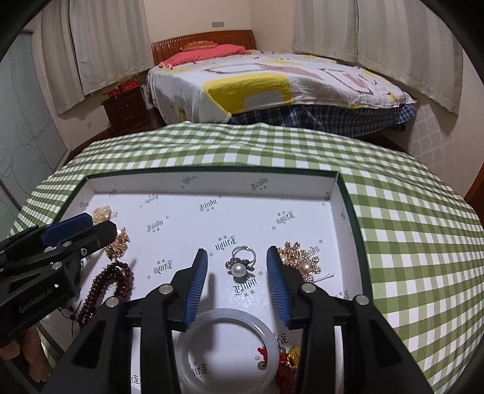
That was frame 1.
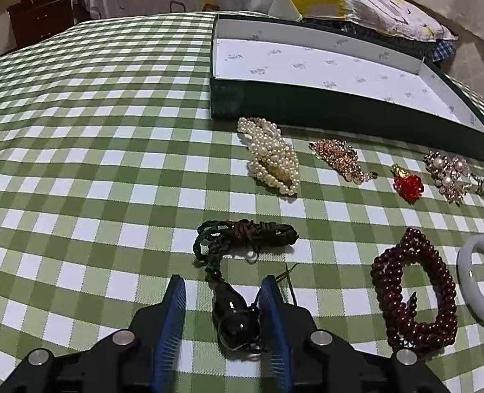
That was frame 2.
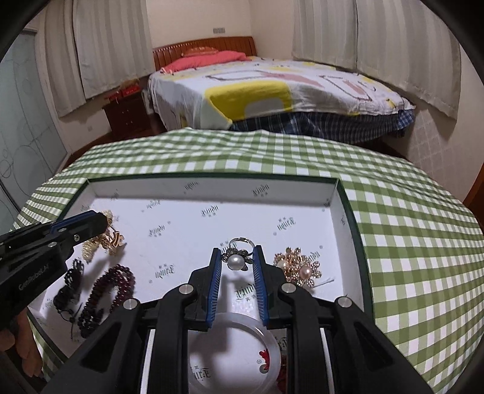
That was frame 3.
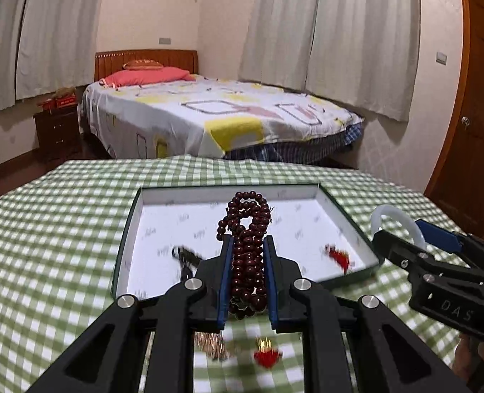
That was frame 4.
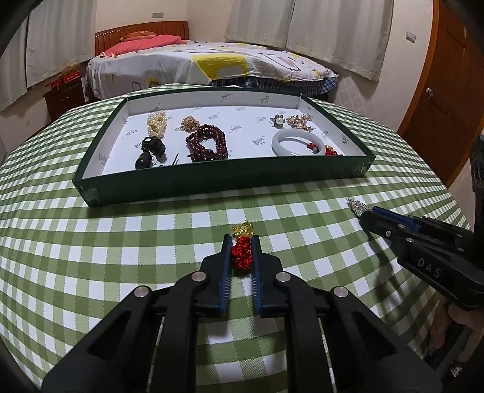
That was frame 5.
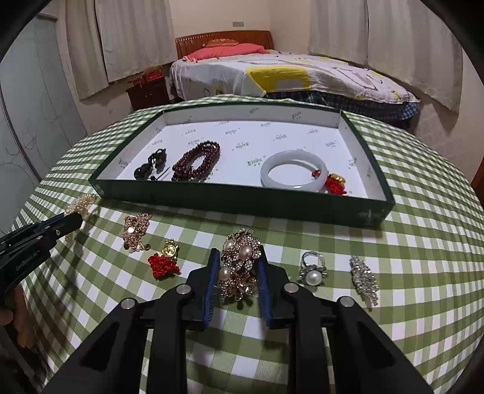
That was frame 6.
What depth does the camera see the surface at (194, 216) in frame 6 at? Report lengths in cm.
16.9
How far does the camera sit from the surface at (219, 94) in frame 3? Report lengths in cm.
34.3
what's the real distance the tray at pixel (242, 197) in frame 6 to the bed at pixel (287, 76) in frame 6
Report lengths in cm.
51.9
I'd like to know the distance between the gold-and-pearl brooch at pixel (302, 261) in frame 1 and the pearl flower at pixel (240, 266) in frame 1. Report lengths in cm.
4.6
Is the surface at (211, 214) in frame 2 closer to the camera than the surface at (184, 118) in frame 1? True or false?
true
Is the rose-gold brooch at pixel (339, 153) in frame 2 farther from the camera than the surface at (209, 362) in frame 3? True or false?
true
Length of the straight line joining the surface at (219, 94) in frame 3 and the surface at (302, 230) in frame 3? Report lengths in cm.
33.2
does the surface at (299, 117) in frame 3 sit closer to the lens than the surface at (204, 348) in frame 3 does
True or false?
false
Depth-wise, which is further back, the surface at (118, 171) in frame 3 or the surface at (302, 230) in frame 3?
surface at (118, 171) in frame 3
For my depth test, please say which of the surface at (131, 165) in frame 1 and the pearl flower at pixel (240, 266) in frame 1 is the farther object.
surface at (131, 165) in frame 1
